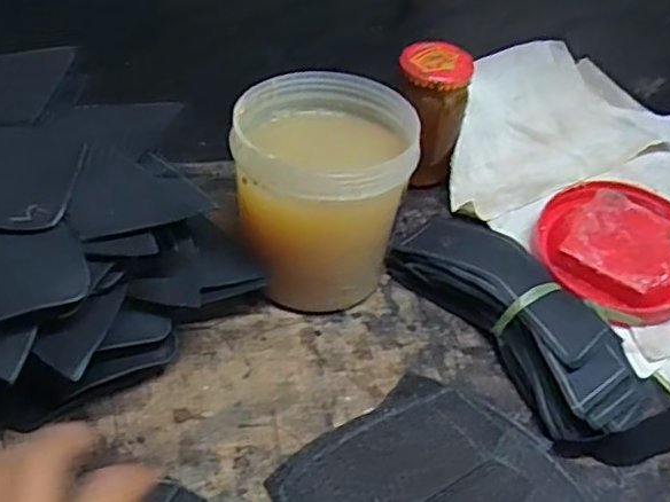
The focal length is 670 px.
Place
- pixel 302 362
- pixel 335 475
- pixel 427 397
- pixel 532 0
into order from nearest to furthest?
pixel 335 475, pixel 427 397, pixel 302 362, pixel 532 0

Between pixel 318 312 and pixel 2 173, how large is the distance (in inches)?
8.85

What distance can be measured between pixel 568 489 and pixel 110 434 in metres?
0.262

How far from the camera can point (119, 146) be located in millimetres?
433

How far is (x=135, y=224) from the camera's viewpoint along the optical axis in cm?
39.3

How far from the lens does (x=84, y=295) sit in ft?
1.211

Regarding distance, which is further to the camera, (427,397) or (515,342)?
(515,342)

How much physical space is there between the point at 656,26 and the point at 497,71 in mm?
146

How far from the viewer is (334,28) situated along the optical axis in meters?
0.597

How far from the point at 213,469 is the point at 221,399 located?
0.159 ft

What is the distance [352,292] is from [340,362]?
0.052 metres

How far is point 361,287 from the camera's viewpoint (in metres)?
0.481

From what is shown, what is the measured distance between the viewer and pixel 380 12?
1.899 ft

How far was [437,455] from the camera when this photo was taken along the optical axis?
36.1 centimetres

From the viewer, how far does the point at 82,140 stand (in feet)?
1.408

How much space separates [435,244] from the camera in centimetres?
50.5

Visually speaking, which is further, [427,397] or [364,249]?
[364,249]

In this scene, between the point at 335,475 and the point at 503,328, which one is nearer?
the point at 335,475

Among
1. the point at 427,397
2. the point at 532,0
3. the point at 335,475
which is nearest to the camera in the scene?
the point at 335,475

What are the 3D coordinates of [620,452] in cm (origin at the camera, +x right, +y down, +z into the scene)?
(17.5, 12.4, 41.9)

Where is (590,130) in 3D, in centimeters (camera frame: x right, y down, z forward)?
(23.4, -11.1, 62.5)

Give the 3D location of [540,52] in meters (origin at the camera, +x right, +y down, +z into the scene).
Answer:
(0.191, -0.185, 0.631)

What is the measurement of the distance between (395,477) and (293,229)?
6.29 inches
